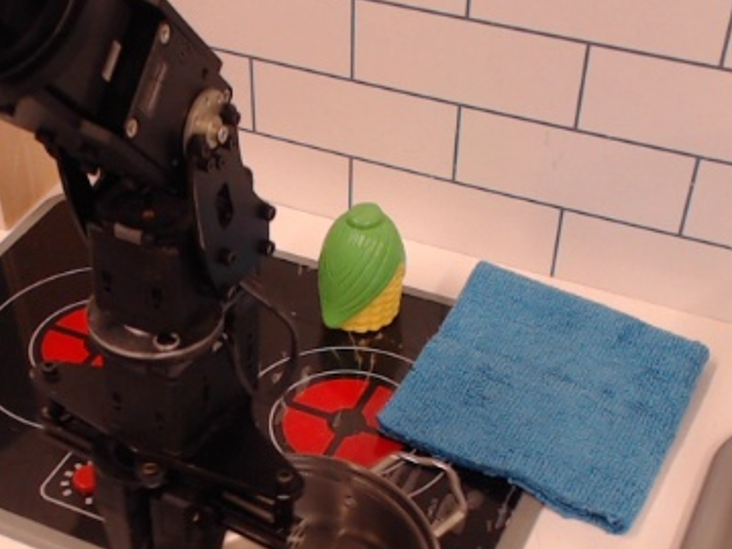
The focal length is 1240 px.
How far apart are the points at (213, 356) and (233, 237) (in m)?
0.045
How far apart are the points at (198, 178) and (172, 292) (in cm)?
4.0
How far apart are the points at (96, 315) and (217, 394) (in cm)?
4.8
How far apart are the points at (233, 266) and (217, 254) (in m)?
0.014
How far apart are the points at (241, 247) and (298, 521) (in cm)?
9.2
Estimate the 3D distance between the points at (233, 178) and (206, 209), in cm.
1.5
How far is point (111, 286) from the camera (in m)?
0.350
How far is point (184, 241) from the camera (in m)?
0.333
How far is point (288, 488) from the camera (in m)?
0.376
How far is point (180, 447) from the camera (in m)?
0.382
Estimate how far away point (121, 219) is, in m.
0.337
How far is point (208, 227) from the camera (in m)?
0.325
